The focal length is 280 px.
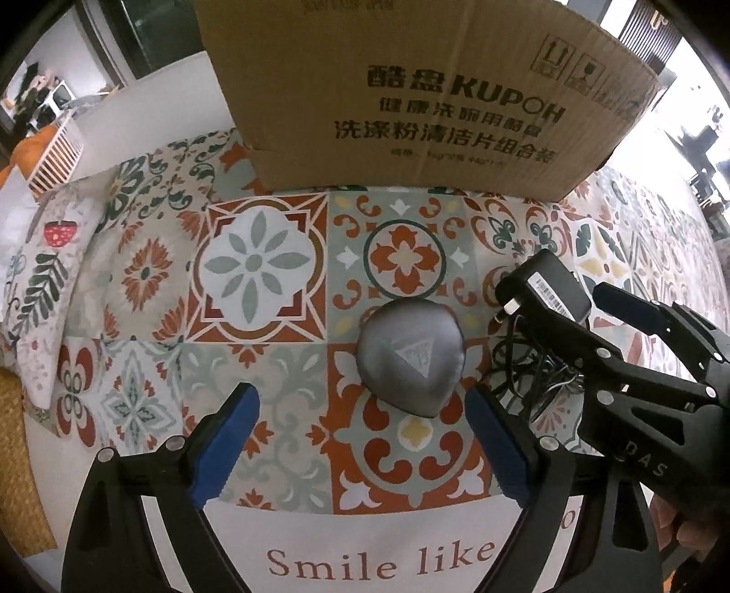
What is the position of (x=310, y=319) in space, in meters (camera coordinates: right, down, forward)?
(-0.029, 0.005, 0.154)

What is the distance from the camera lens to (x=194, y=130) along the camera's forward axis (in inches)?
7.74

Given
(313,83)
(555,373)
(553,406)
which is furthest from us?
(553,406)

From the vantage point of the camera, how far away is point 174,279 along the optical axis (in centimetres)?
15.7

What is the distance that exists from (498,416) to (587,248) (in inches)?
7.37

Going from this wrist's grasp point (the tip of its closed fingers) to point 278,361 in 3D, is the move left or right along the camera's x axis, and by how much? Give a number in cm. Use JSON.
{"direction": "left", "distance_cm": 4.5}

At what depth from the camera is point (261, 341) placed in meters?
0.150

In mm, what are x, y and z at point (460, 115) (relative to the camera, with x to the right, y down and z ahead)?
(49, -97, 109)

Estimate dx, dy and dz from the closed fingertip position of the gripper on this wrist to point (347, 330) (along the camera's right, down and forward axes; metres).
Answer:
(-0.008, -0.024, 0.022)

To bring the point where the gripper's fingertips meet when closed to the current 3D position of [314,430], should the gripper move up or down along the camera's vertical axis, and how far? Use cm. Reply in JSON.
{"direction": "down", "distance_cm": 2.9}

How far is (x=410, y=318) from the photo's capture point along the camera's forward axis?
0.127m

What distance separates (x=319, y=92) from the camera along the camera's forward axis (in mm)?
96

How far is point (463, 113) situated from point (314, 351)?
0.485 feet

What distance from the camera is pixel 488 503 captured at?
0.128 meters

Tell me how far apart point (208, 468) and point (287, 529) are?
100 millimetres

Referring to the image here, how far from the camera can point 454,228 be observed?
0.170m

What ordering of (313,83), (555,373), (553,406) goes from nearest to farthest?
(313,83), (555,373), (553,406)

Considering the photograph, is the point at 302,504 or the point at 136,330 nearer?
the point at 302,504

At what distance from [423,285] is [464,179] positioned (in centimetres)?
7.9

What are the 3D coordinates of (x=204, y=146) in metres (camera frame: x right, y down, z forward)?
(-0.140, -0.146, 0.189)

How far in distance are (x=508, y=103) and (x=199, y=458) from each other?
18.9cm

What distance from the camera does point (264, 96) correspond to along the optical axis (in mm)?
94

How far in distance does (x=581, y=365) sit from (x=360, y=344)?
10.3 centimetres

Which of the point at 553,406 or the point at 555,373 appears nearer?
the point at 555,373

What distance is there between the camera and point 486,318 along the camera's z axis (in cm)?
15.6

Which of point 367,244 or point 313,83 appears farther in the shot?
point 367,244

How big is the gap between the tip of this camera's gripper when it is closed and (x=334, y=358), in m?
0.025
